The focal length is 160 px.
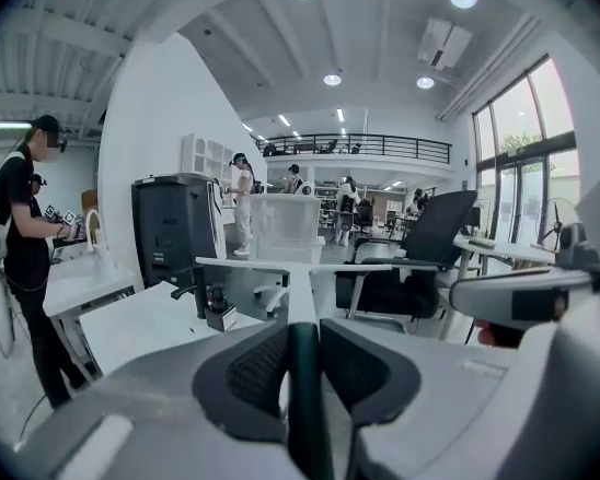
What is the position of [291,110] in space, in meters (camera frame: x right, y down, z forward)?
(-0.281, -4.658, 5.027)

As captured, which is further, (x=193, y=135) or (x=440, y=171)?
(x=440, y=171)

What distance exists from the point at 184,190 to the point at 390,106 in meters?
6.249

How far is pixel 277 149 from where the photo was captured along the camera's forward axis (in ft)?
19.499

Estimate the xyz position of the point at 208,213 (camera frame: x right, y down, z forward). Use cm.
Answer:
(-75.8, -21.6, 125.7)

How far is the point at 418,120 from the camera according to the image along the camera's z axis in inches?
156.01

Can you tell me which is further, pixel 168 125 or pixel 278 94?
pixel 278 94

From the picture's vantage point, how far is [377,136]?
4502mm

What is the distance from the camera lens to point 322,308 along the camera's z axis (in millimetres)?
1280

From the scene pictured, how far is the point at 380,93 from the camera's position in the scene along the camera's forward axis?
12.847 ft

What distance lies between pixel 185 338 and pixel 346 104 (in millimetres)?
6544

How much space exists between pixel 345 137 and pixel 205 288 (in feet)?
20.918

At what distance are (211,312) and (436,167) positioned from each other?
6356 mm

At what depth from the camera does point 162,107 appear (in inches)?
54.23

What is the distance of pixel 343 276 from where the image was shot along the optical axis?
929 millimetres

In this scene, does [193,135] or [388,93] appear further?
[388,93]

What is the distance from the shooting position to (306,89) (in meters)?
4.346
